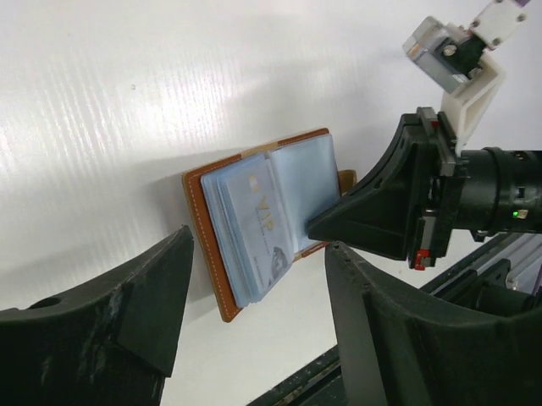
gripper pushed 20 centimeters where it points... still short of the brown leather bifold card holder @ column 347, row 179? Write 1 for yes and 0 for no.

0

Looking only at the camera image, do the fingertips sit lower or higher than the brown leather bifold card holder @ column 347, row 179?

lower

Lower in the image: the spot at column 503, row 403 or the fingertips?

the spot at column 503, row 403

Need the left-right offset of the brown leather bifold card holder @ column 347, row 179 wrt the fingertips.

74 millimeters to the right

